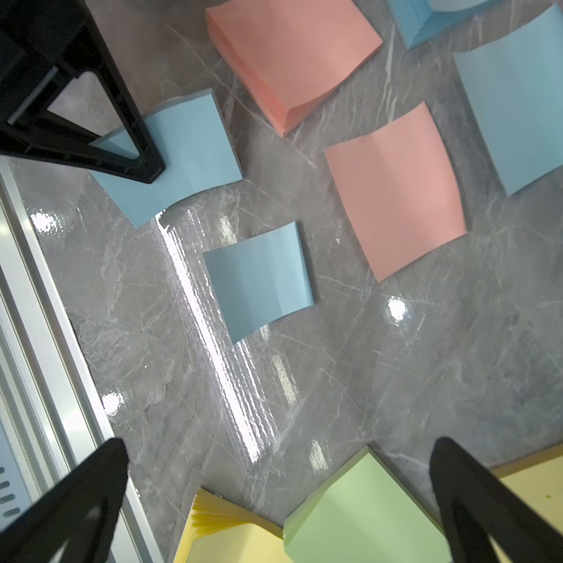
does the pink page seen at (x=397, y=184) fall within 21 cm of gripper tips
yes
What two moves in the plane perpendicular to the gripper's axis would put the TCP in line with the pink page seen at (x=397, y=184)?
7.0 cm right and 4.8 cm up
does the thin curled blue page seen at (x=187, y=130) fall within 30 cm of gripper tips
yes
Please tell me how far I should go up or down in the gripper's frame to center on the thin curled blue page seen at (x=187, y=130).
7.7 cm up
